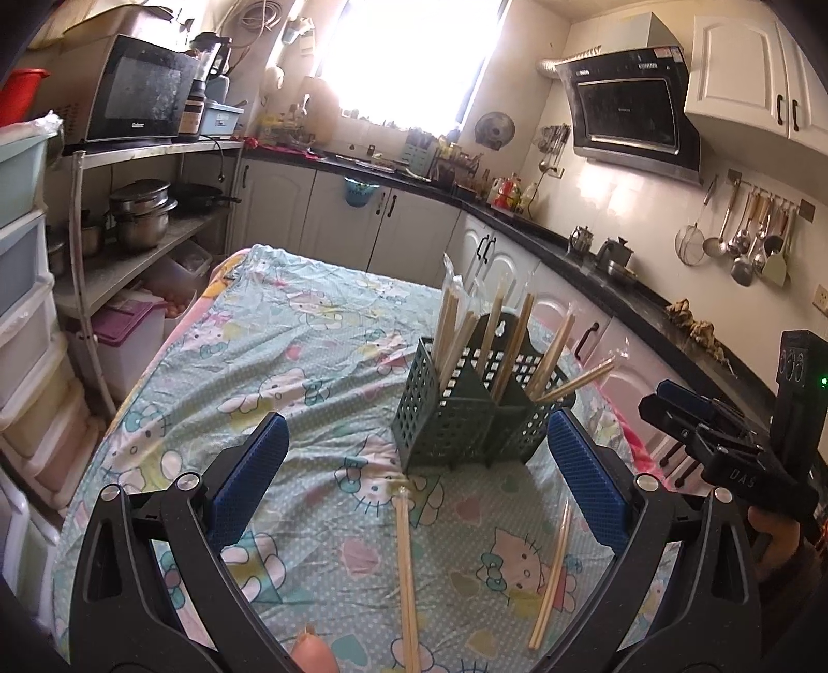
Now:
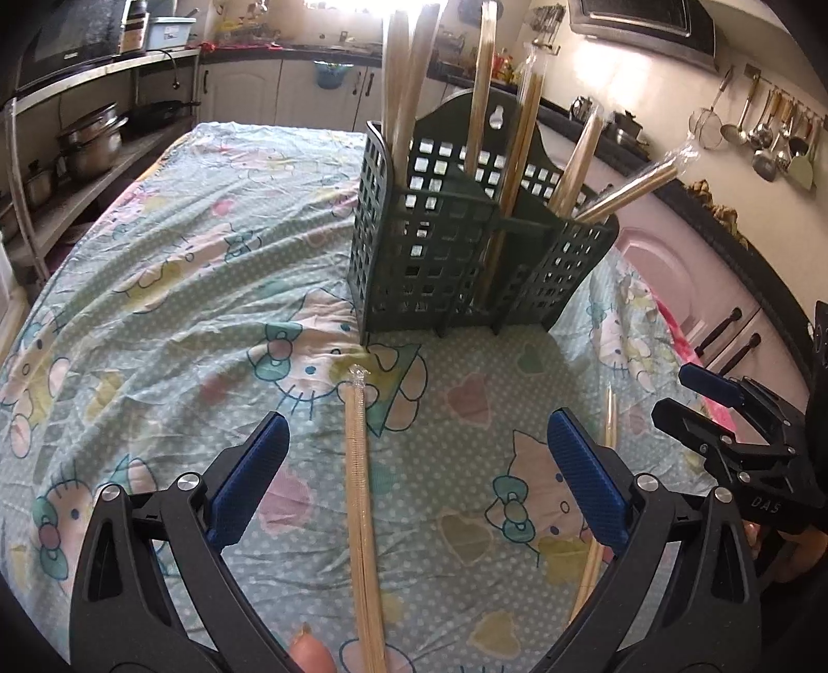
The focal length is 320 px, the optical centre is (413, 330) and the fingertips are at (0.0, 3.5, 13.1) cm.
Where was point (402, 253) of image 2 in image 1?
[435, 426]
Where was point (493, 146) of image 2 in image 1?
[497, 346]
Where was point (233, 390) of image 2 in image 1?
[326, 496]
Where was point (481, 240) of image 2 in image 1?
[482, 419]
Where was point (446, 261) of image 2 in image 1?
[461, 430]
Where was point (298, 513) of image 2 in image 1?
[370, 567]
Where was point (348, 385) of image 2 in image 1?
[398, 498]
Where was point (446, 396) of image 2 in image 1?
[455, 507]
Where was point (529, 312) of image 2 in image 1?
[511, 453]
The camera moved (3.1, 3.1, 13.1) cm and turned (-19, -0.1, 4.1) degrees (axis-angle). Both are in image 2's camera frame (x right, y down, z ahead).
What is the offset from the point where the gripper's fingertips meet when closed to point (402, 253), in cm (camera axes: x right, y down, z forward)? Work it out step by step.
In image 1: (435, 426)
Lens distortion: too large to triangulate
Depth by eye ~ 16.5 cm
Right of the camera = (x - centre x) * depth / focal length = (402 - 413) * 16.5 / 320 = -0.6 cm
Down from the camera = (y - centre y) * depth / focal length = (253 - 330) * 16.5 / 320 = -4.0 cm
Offset = (right, down, depth) - fingertips = (-0.6, -4.0, 16.5) - (0.0, 3.5, 13.1) = (-0.6, -7.5, 3.4) cm
Is that point where the fingertips would close? no
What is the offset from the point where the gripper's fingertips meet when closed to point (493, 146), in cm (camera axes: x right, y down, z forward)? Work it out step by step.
In image 1: (497, 346)
Lens distortion: too large to triangulate
Depth by eye ~ 19.7 cm
Right of the camera ~ 5.8 cm
Down from the camera ~ -13.1 cm
Offset = (right, down, depth) - fingertips = (5.8, -13.1, 19.7) - (0.0, 3.5, 13.1) = (5.8, -16.6, 6.6) cm
Is that point where the fingertips would close? no
